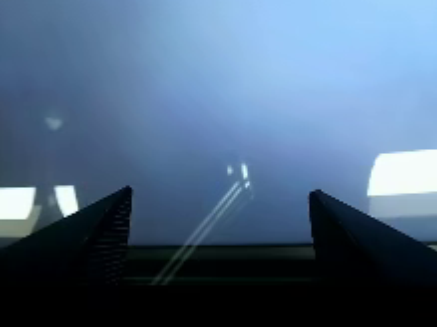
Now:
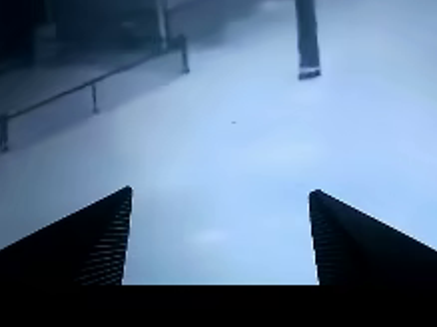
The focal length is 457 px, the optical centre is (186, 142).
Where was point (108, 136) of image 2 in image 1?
[61, 14]
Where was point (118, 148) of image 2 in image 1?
[76, 28]
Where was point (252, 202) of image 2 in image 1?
[250, 82]
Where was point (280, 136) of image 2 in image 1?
out of view
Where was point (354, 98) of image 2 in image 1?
out of view
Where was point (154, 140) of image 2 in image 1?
[118, 13]
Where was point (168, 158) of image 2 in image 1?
[139, 35]
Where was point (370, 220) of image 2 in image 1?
on the gripper
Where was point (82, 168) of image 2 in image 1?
[39, 58]
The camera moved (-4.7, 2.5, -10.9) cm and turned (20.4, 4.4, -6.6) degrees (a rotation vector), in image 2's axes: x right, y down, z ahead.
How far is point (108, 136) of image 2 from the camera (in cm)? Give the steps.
Match in image 1: (61, 14)
Lens distortion: small
With the camera's turn undone = (61, 14) rotated by (-20.4, -4.4, 6.6) degrees = (34, 164)
Parallax in x = 34 - 108 = -74 px
Pixels from centre = 34 - 186 = -152 px
Depth = (focal length * move right - pixels from centre * move ahead) / parallax = (457 * (-4.7) - (-152) * (-10.9)) / (-74) = (-2147.9 - 1656.8) / (-74) = -3804.7 / (-74) = 51.4 cm
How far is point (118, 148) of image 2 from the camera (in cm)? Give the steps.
Match in image 1: (76, 28)
Lens distortion: small
With the camera's turn undone = (76, 28) rotated by (-20.4, -4.4, 6.6) degrees = (46, 178)
Parallax in x = 46 - 118 = -72 px
Pixels from centre = 46 - 186 = -140 px
Depth = (focal length * move right - pixels from centre * move ahead) / parallax = (457 * (-4.7) - (-140) * (-10.9)) / (-72) = (-2147.9 - 1526) / (-72) = -3673.9 / (-72) = 51.0 cm
